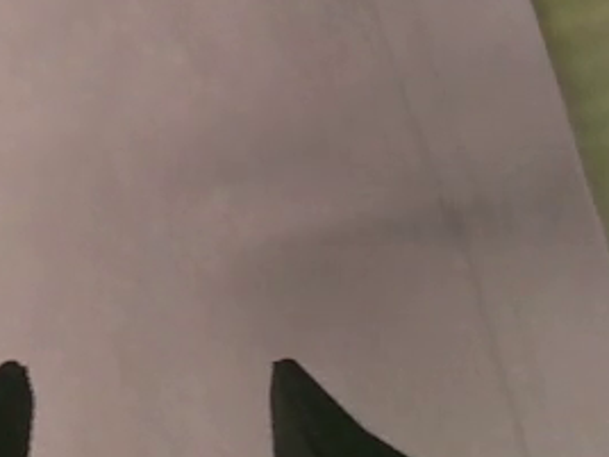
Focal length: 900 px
the spot at pixel (132, 426) vs the spot at pixel (412, 167) farther: the spot at pixel (132, 426)
estimated depth of the spot at pixel (201, 107): 19.0 centimeters
depth at the spot at pixel (298, 258): 19.6 centimeters
3D dist the spot at pixel (176, 230) to the spot at pixel (201, 107): 2.9 centimeters
range the spot at pixel (544, 267) to the spot at pixel (412, 167): 3.3 centimeters
